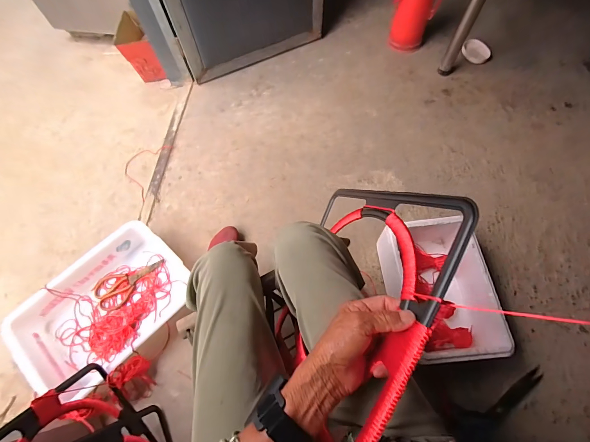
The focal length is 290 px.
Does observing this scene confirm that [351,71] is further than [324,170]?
Yes

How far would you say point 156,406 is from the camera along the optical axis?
2.419 ft

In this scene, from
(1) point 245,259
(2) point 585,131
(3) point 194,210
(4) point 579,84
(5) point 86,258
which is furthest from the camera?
(4) point 579,84

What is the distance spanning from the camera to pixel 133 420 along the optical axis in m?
0.661

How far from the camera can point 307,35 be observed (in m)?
1.239

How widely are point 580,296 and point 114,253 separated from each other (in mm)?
1345

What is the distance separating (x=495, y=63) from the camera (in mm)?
1205

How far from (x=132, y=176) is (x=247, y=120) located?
1.528 ft

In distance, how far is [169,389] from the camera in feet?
2.594

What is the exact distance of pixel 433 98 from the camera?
1.140m

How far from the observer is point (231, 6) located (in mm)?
1061

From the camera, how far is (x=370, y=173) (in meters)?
1.020

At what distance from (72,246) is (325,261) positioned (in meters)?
0.975

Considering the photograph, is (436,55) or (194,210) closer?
(194,210)

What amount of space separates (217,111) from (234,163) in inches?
10.10

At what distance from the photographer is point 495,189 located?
3.145 feet

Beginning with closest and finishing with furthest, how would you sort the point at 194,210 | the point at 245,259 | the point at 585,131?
the point at 245,259
the point at 194,210
the point at 585,131

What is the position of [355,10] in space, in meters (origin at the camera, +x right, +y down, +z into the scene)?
(0.288, -0.997, 1.378)

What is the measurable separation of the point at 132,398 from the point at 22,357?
0.912 feet

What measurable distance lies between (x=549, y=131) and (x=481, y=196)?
44.5 centimetres

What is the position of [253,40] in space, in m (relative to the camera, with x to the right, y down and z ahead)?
(-0.169, -0.730, 1.177)

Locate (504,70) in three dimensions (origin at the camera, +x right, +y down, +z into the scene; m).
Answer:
(0.827, -0.594, 1.149)

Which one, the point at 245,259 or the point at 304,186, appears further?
the point at 304,186
